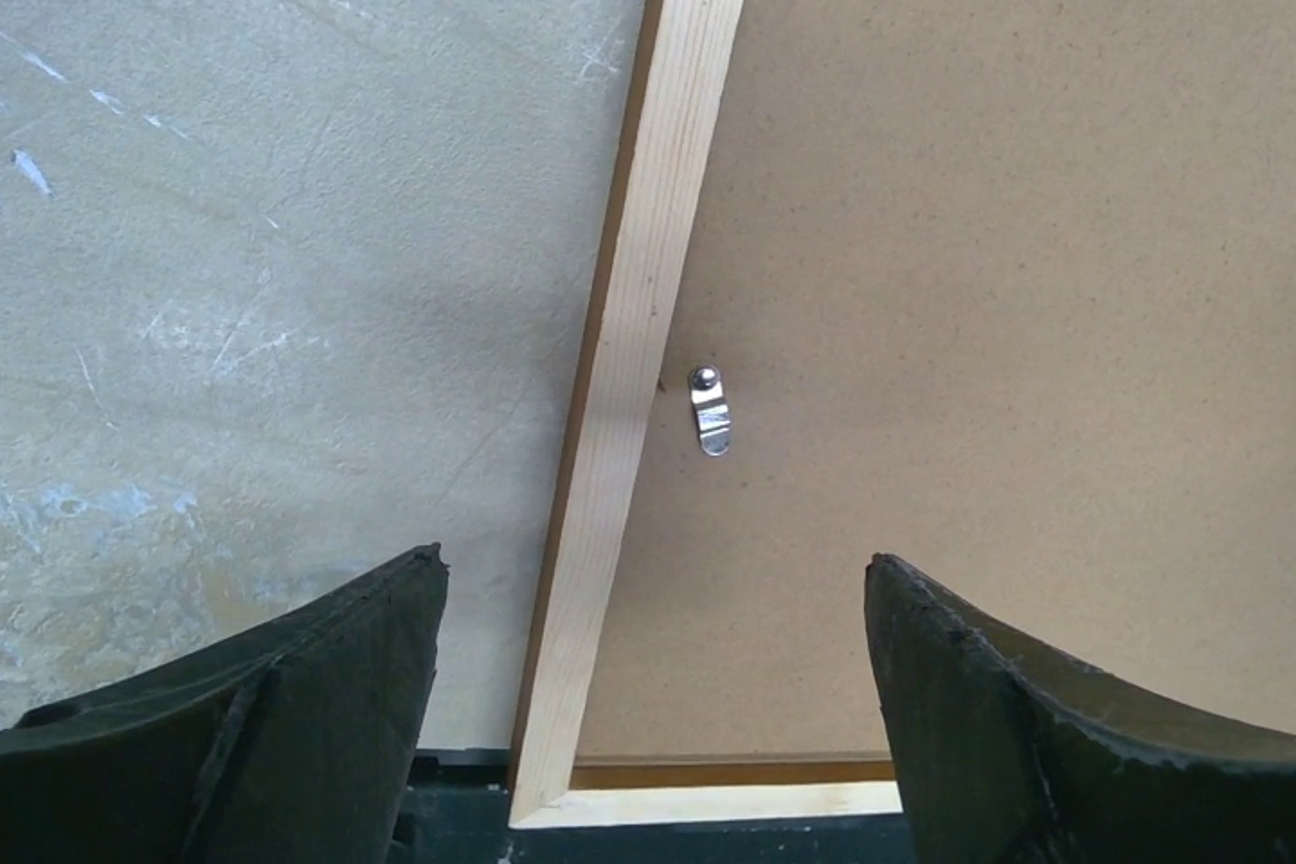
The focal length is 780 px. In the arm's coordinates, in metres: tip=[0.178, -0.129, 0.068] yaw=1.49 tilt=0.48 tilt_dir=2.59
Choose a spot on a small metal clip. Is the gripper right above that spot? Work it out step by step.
Small metal clip: pixel (710, 405)
Going straight down, the gripper lands at: (616, 454)
Offset right in the image ≈ 0.025 m
Offset up in the image ≈ 0.010 m
Image right, in the arm's axes = (cos(yaw), sin(yaw)) = (cos(1.49), sin(1.49)) = (0.081, 0.997)
Image up, in the arm's axes = (-sin(yaw), cos(yaw)) = (-0.997, 0.081)
Move = offset right × image right + offset up × image up = 0.025 × (0.081, 0.997) + 0.010 × (-0.997, 0.081) = (-0.008, 0.026) m
Goal = tip + move = (0.178, -0.129) + (-0.008, 0.026) = (0.170, -0.103) m
Distance to move = √((-0.008)² + 0.026²) = 0.027 m
Lined up (within 0.02 m)? 0.027 ≥ 0.02, so no
